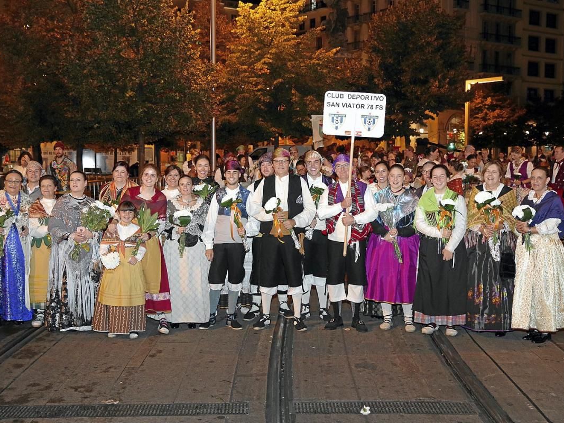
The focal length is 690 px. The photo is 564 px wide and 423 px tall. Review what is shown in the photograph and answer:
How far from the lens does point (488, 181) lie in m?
8.06

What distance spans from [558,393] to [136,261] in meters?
4.66

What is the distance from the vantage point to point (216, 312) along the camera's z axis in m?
9.26

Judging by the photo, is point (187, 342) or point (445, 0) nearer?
point (187, 342)

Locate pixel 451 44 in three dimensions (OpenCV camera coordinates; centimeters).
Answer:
(902, -886, 3650)

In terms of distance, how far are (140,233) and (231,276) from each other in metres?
1.23

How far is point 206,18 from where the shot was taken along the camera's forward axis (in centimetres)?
3699

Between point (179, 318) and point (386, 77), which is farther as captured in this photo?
point (386, 77)

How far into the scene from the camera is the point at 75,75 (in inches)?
750

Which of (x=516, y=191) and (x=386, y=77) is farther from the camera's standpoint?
(x=386, y=77)

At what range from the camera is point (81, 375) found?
6.59 metres

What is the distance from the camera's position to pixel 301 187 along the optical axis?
27.2 ft

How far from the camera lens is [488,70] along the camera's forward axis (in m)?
60.3

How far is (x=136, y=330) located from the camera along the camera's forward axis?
794cm

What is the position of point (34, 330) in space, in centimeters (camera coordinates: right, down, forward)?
(-300, 144, 830)

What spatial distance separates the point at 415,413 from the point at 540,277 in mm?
2941

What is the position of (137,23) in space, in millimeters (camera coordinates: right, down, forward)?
(-3806, -4952, 18018)

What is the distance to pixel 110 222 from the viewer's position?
8118mm

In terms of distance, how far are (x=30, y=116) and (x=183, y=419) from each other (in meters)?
27.0

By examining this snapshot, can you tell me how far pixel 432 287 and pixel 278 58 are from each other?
25569 millimetres

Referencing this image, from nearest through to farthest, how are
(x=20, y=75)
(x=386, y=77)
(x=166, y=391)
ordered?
(x=166, y=391) < (x=20, y=75) < (x=386, y=77)

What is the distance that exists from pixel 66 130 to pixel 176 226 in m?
24.0

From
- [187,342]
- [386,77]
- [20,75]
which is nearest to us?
[187,342]
